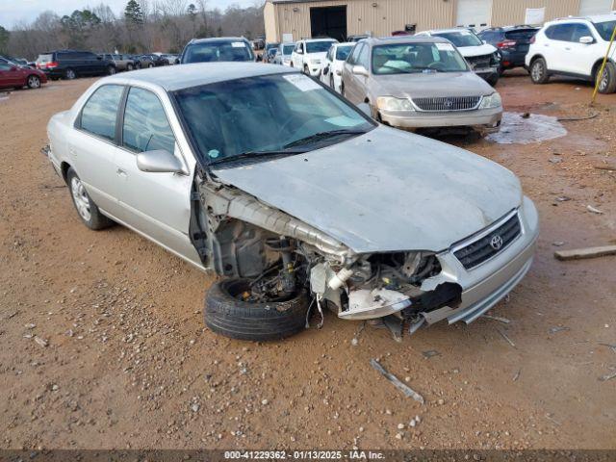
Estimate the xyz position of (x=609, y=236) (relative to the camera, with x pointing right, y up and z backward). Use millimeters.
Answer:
(2716, -48, -4363)

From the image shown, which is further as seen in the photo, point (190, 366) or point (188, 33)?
point (188, 33)

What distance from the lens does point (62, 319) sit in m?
3.65

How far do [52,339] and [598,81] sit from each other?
11.3 m

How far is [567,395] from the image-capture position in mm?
2631

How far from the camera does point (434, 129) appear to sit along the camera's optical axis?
23.8 ft

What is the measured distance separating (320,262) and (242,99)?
1.64 m

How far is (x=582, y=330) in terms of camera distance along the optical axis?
3131mm

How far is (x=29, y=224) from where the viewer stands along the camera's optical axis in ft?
18.2

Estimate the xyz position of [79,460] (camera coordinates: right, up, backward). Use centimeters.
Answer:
(-116, -116, -246)

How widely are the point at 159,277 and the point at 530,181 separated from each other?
14.7 feet

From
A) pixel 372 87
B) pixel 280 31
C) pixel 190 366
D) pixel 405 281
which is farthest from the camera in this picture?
pixel 280 31

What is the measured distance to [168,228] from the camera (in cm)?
363

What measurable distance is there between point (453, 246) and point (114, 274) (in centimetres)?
302

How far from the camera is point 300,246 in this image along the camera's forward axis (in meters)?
2.88

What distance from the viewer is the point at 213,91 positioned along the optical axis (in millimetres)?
3701

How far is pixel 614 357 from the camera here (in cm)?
288

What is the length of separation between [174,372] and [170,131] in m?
1.68

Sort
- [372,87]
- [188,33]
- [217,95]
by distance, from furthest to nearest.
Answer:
[188,33]
[372,87]
[217,95]

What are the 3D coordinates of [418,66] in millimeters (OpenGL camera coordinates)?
(1854, 2761, -8156)

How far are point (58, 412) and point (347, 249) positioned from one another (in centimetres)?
191

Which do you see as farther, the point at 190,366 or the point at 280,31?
the point at 280,31

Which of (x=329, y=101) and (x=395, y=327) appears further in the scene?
(x=329, y=101)
